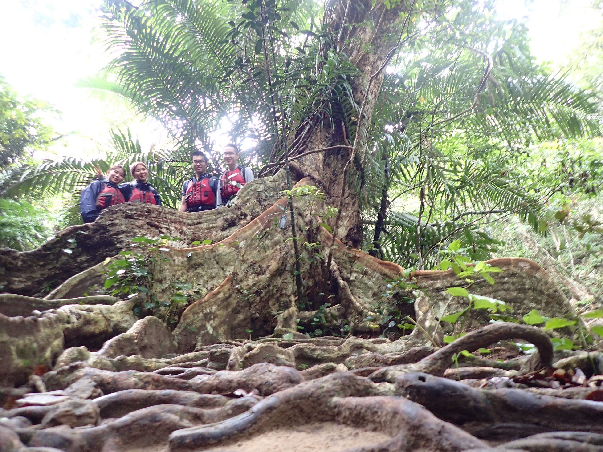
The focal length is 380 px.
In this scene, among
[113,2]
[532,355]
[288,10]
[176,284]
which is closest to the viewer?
[532,355]

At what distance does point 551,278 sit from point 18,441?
14.7 feet

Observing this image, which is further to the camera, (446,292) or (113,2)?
(113,2)

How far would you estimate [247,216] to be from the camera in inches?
193

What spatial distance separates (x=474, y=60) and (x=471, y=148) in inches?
58.5

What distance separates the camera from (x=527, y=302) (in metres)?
4.00

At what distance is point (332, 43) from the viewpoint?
5672mm

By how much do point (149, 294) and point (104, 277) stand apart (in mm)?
572

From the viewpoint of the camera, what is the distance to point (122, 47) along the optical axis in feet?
19.4

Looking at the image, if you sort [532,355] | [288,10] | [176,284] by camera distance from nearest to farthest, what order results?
[532,355]
[176,284]
[288,10]

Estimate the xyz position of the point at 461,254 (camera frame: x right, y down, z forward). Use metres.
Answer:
(1.91, 0.34, 4.57)

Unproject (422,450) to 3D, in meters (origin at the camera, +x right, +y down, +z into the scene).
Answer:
(0.39, 0.72, 1.22)

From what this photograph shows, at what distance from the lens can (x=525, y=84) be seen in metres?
5.68

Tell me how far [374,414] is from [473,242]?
3827 mm

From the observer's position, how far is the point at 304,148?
5.67 metres

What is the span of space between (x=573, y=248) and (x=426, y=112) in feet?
30.5

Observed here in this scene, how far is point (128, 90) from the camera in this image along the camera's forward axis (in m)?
6.58

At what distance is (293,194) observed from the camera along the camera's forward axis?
412 cm

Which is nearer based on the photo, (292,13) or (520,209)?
(520,209)

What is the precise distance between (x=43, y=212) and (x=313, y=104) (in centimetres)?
523

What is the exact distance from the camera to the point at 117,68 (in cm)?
711

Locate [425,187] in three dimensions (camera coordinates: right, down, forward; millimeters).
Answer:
(1612, -508, 4973)

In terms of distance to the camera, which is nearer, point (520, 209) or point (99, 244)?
point (99, 244)
